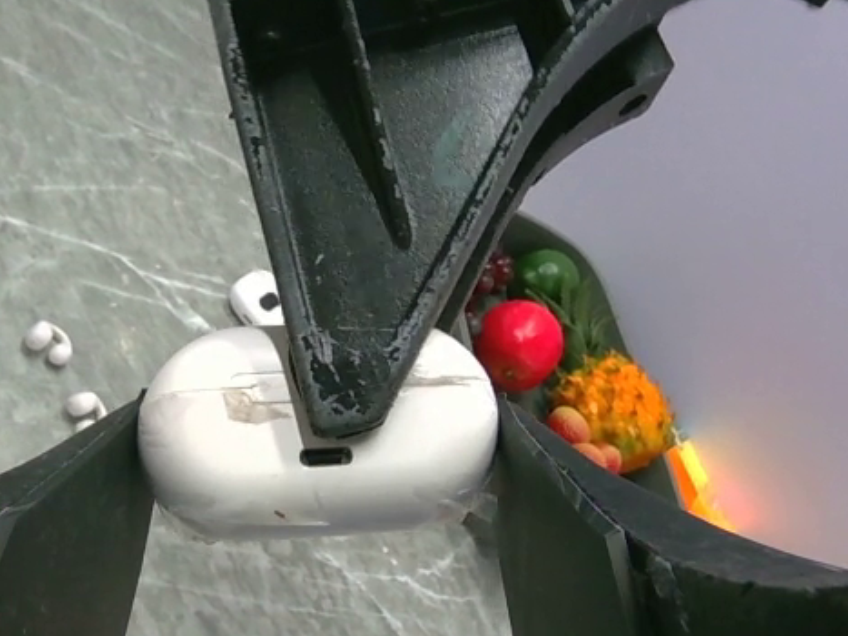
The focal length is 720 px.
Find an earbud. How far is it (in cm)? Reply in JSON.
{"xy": [44, 335], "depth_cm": 40.8}
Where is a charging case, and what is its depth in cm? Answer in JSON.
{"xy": [236, 467], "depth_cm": 12.2}
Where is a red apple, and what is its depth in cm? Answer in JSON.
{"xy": [520, 340], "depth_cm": 61.3}
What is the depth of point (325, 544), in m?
0.472
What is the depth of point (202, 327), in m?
0.495
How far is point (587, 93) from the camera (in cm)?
16.8
